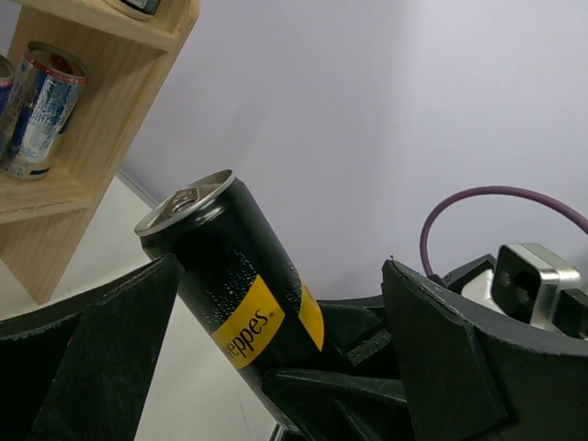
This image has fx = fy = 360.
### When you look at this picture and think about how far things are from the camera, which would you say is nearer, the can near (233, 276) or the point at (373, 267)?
the can near (233, 276)

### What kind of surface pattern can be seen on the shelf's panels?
Natural wood grain

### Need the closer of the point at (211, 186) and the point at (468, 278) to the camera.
the point at (211, 186)

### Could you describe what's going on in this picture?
A black and yellow drink can is tilted in the middle of the view, with a black robotic gripper around it. A light wooden shelf holding more cans stands at the upper left. Behind everything is a plain, pale grey wall.

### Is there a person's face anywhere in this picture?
No, there is no face in view.

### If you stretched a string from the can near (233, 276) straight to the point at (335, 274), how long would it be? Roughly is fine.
approximately 696 millimetres

